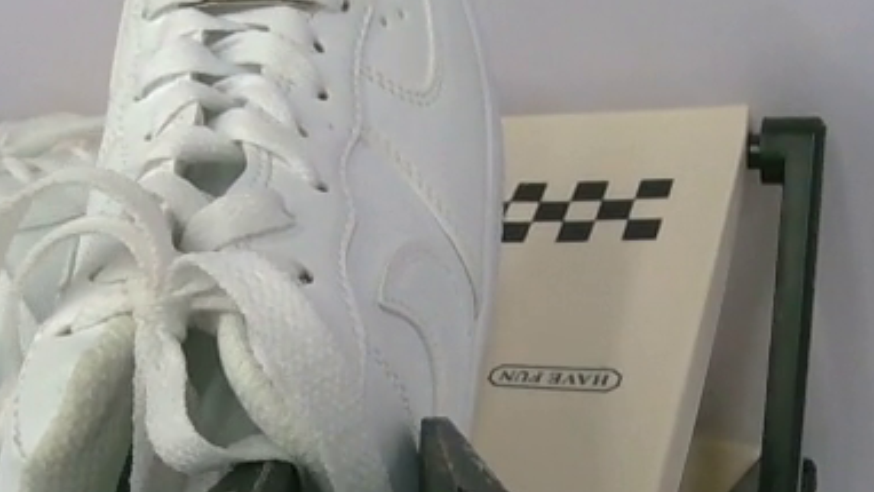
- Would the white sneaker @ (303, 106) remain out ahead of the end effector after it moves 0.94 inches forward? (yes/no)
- yes
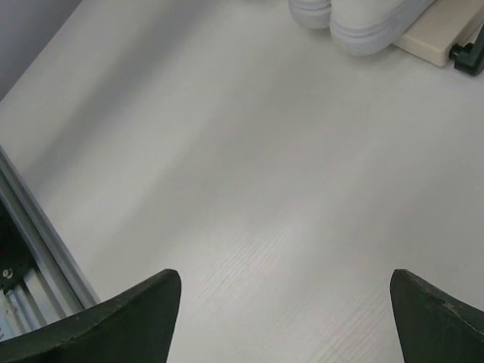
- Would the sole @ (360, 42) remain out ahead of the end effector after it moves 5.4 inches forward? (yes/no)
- yes
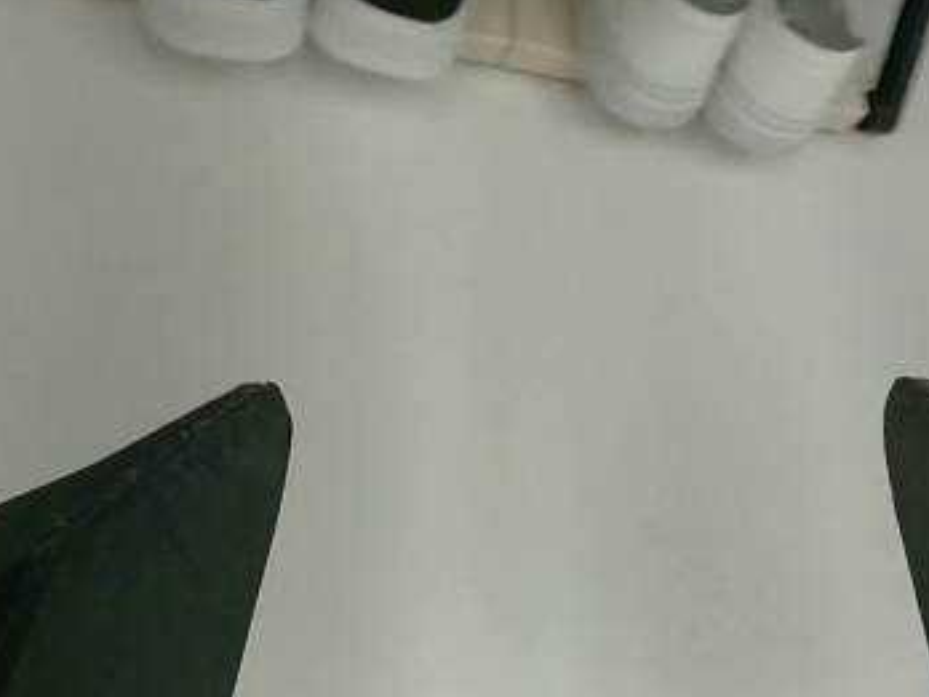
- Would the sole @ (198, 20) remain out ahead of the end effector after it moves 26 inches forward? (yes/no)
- no
